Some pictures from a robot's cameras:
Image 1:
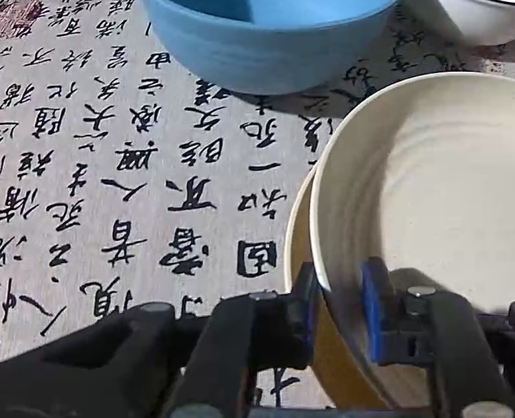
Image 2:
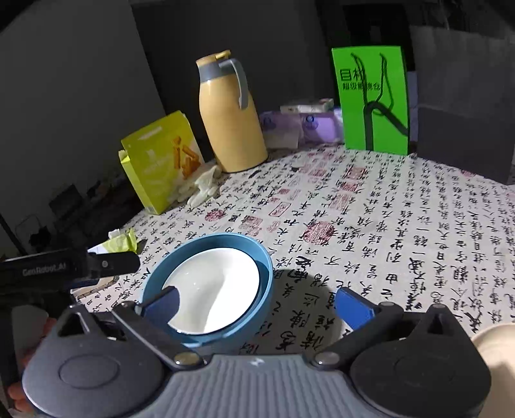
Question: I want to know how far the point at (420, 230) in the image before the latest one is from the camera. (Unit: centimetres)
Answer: 20.0 cm.

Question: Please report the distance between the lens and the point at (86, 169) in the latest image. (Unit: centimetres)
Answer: 193.6 cm.

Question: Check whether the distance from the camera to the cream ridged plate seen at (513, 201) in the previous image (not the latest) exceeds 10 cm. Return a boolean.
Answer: True

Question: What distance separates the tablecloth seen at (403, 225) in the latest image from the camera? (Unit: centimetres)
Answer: 33.6 cm.

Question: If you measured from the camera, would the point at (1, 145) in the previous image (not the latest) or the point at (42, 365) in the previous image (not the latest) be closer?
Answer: The point at (42, 365) in the previous image (not the latest).

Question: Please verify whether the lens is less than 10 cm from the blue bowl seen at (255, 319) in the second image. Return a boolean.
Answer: False

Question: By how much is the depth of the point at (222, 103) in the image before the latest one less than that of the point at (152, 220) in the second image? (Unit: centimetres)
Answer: 26.9 cm.

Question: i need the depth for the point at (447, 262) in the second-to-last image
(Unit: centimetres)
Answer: 19.3 cm.

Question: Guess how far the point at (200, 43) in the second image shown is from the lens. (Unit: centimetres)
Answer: 240.9 cm.

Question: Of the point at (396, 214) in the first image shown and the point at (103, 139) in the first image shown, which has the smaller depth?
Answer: The point at (396, 214) in the first image shown.

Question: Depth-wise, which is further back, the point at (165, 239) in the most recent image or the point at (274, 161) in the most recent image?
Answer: The point at (274, 161) in the most recent image.

